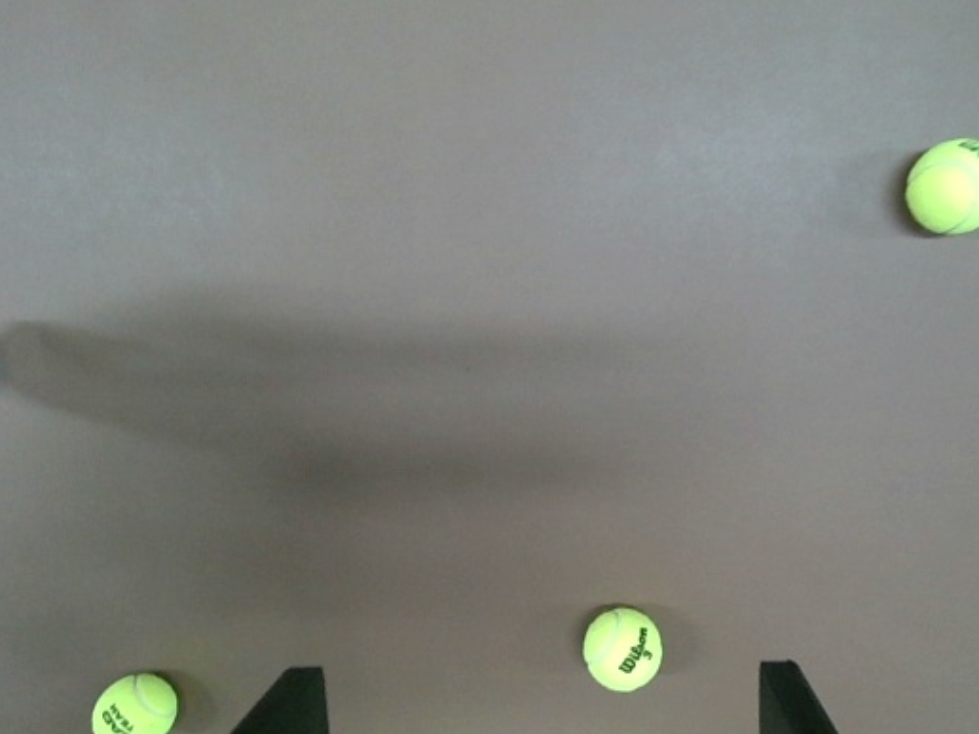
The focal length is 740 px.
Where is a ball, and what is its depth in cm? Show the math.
Position in the image: (957, 190)
Edge pixels: (937, 147), (977, 227)
Span in pixels = √((977 - 937)² + (227 - 147)²) = 89 px
True span ≈ 6.4 cm
Distance = focal length · true span / span in pixels = 740 · 6.4 / 89 = 53.2 cm
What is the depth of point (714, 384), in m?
0.612
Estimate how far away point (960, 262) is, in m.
0.578
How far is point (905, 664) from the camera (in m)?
0.660
